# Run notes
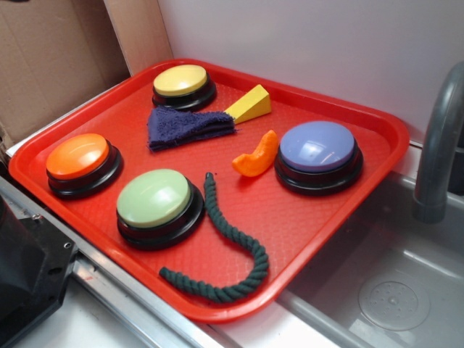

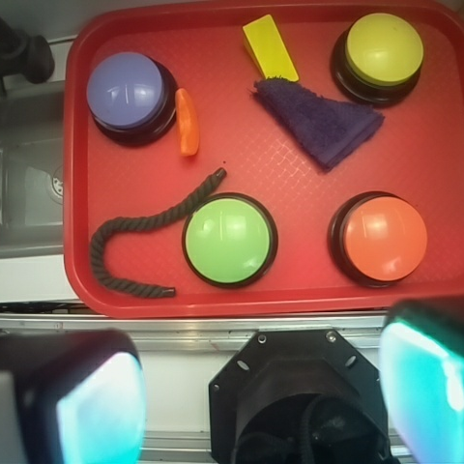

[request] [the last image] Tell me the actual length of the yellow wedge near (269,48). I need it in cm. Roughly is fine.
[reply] 6 centimeters
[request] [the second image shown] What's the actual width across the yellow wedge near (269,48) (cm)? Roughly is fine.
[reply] 3 centimeters
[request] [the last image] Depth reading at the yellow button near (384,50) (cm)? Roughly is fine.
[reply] 28 centimeters
